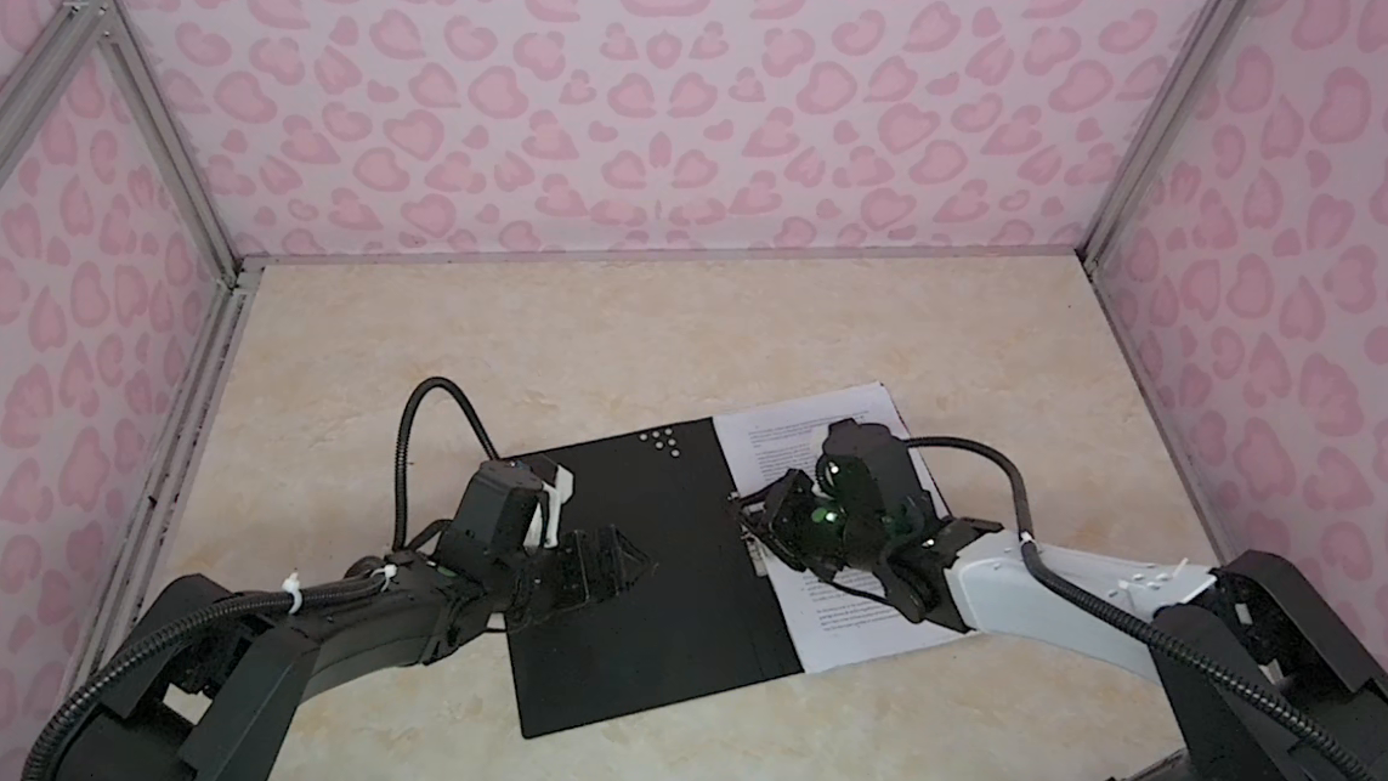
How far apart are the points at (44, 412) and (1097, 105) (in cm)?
121.8
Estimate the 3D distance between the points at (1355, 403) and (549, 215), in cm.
89.5
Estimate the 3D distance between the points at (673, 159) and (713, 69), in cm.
13.6
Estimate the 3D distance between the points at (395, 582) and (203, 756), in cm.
19.4
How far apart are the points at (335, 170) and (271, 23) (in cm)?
20.7
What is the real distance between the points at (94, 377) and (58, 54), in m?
0.338
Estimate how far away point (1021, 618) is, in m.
0.609
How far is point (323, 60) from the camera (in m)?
1.043
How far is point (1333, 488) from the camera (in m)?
0.883
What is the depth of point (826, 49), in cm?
103.9
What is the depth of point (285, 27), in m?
1.004
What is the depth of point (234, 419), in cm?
107.3
